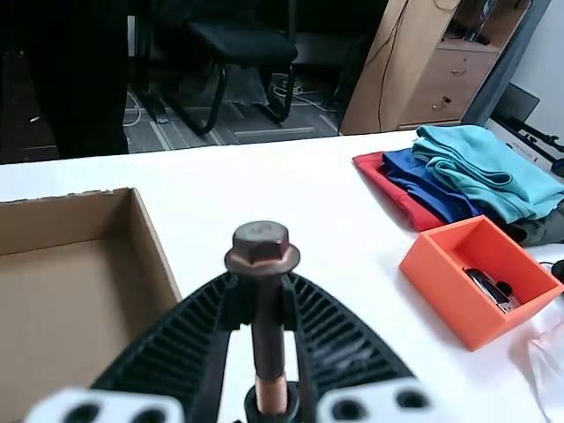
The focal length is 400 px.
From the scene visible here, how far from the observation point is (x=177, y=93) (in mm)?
1845

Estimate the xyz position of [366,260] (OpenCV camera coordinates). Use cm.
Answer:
(8.4, 5.0, 39.8)

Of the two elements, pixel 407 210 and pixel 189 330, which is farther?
pixel 407 210

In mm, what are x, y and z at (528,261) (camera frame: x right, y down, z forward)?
(240, 50, 390)

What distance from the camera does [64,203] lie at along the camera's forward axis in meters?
0.294

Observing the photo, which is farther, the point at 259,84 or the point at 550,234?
the point at 259,84

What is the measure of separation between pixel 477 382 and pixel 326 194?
9.31 inches

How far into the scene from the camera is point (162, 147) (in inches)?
61.58

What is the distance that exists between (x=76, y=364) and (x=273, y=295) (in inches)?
8.21

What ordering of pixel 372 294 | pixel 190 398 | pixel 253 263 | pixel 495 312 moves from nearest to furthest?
pixel 190 398 < pixel 253 263 < pixel 495 312 < pixel 372 294

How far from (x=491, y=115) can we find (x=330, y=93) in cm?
91.8

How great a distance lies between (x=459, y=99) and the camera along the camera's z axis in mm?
1844

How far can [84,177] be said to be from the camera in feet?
1.258

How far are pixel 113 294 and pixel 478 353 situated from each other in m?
0.307

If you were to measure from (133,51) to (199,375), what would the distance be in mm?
1860

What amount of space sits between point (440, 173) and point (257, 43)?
1.286 meters

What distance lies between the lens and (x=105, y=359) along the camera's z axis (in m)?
0.263

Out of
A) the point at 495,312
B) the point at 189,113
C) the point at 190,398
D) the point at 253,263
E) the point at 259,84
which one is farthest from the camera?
the point at 259,84

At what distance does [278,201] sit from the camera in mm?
431

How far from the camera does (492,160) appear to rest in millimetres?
507

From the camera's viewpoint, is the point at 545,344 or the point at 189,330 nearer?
the point at 189,330

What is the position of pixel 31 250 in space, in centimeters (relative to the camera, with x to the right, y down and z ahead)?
(-19.3, 3.1, 30.7)

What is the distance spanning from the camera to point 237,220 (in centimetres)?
39.3
